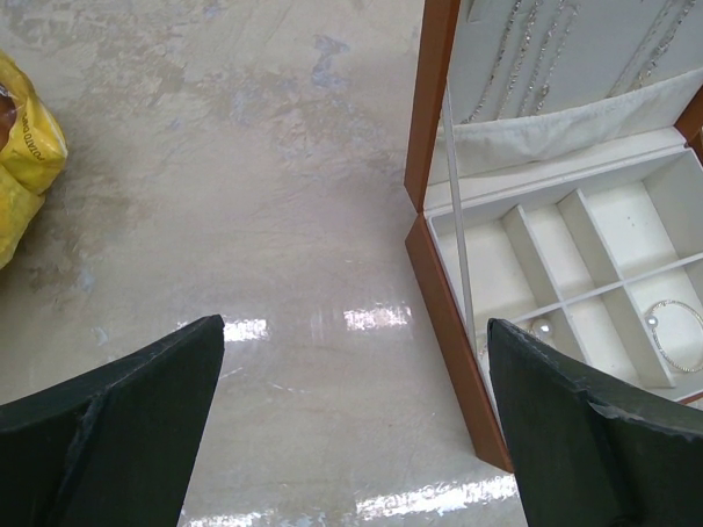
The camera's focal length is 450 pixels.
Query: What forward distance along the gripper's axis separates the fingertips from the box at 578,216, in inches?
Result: 7 in.
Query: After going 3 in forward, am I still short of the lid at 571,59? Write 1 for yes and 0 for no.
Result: 1
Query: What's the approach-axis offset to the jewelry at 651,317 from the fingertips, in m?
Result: 0.12 m.
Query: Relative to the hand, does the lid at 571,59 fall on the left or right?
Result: Right.
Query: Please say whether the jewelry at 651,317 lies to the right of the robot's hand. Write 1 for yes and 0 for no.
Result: 1
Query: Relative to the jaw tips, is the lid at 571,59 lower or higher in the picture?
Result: Higher.
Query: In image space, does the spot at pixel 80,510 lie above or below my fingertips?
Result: Below.
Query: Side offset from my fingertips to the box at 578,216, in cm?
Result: Right 17 cm.
